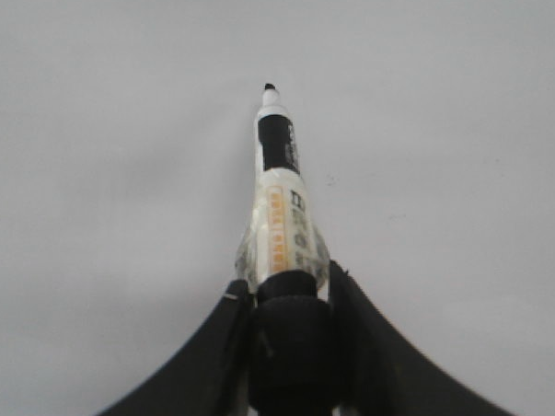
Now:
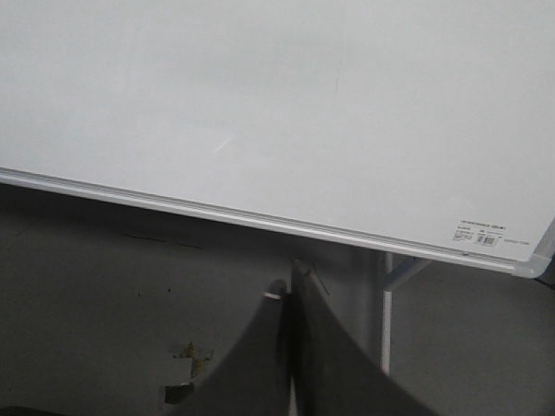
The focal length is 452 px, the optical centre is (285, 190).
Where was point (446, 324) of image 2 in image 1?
out of view
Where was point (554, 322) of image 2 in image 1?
out of view
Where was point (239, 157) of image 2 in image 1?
out of view
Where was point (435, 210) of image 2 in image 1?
out of view
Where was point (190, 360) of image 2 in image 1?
out of view
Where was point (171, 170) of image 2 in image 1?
out of view
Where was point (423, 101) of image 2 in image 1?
[474, 362]
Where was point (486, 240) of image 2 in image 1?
out of view
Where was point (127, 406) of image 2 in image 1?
out of view
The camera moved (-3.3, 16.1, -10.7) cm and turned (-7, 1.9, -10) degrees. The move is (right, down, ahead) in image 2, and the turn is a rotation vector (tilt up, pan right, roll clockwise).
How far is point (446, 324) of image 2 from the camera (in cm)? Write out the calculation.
Match in image 1: out of view, so can't triangulate
Depth by eye: about 115.1 cm
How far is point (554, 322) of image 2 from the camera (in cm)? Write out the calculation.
Match in image 1: out of view, so can't triangulate
Depth by eye: about 119.7 cm
